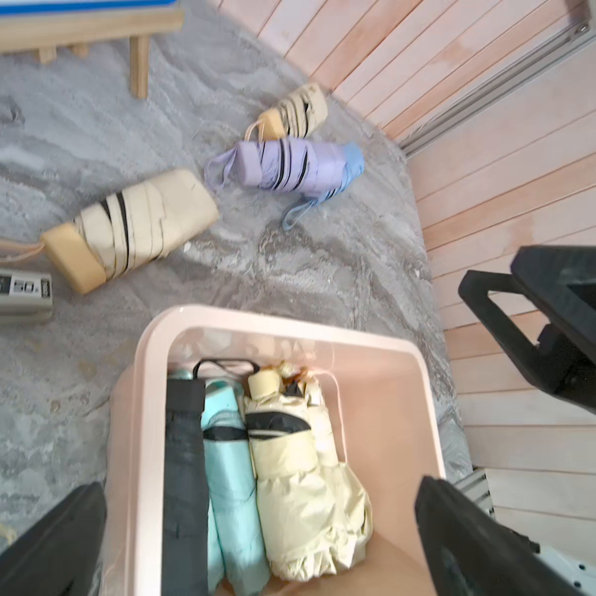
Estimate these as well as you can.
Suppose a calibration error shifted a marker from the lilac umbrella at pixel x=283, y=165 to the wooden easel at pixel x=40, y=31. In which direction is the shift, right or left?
Left.

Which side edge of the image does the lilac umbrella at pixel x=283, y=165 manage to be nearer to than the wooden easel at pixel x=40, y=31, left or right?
Right.

